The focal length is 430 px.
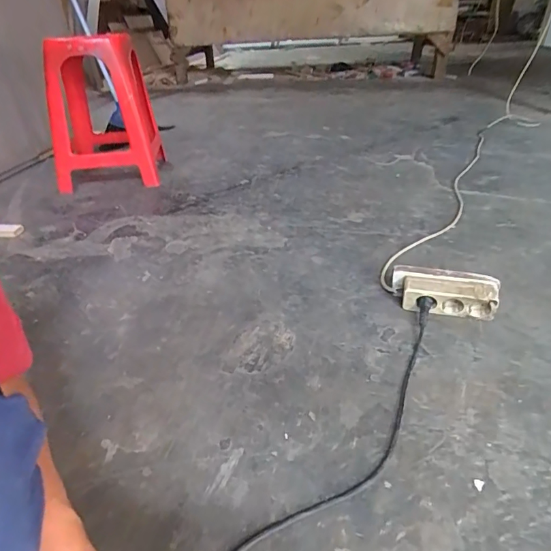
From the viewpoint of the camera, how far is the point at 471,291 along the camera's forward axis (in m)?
0.76

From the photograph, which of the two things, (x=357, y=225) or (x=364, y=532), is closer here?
(x=364, y=532)

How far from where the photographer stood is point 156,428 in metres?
0.61

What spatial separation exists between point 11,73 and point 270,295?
1.30 metres

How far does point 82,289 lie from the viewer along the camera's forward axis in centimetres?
92.5

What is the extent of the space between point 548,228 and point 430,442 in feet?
2.36

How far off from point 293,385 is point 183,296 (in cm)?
32.1

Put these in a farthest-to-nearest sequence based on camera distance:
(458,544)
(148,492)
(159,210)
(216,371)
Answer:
(159,210)
(216,371)
(148,492)
(458,544)

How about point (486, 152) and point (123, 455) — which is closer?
point (123, 455)

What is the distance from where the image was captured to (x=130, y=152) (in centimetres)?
137.1

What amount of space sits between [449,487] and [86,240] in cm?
96.9

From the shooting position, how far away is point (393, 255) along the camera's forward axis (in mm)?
974

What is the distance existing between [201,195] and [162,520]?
100.7 centimetres

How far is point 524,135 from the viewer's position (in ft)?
5.42

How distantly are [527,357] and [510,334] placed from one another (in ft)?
0.17

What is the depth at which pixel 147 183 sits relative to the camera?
56.04 inches

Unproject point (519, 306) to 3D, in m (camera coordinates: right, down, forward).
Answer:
(0.451, 0.056, 0.812)

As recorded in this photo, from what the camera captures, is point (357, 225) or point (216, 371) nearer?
point (216, 371)

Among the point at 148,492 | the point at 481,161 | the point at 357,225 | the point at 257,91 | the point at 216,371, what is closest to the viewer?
the point at 148,492

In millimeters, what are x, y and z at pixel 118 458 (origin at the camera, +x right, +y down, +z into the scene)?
(-211, 245, 572)

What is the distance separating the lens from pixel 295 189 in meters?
1.33

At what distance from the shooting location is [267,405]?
2.109 feet

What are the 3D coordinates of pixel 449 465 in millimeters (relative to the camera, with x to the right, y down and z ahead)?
(220, 240, 558)
